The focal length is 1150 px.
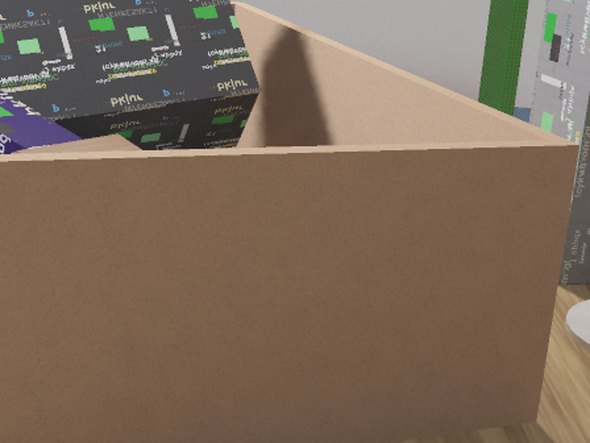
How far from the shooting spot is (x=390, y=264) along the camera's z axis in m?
0.429

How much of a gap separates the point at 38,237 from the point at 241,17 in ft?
1.346

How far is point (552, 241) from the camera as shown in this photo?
1.495 ft

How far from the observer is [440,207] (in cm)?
43.0

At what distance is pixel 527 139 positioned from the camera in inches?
18.25

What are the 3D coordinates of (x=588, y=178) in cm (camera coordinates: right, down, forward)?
(16.0, -2.3, 62.7)

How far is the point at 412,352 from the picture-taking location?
17.55 inches

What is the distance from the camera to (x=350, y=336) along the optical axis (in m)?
0.432

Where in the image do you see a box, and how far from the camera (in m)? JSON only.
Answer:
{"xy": [84, 44], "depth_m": 0.602}

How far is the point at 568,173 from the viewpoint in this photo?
44.8 cm

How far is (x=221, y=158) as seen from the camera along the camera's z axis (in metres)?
0.389

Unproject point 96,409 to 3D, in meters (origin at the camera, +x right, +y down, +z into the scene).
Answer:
(-0.069, 0.065, 0.400)

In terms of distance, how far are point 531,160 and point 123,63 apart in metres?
0.250

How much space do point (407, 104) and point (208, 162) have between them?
7.48 inches
